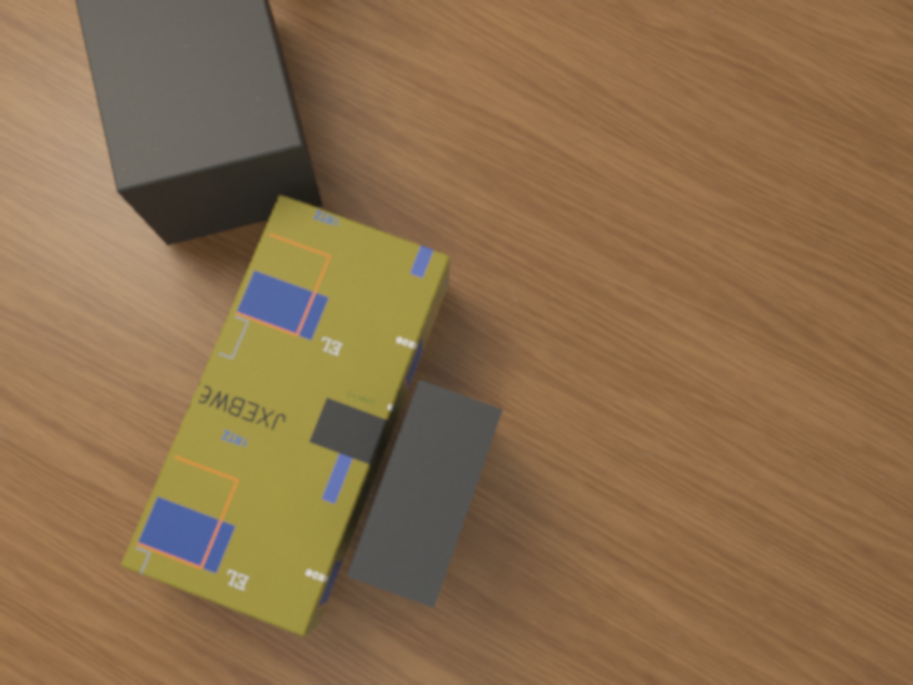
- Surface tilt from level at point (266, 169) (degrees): 90
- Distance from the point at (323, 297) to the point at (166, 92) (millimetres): 103
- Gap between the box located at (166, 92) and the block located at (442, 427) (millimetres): 104
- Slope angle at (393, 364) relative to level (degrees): 0
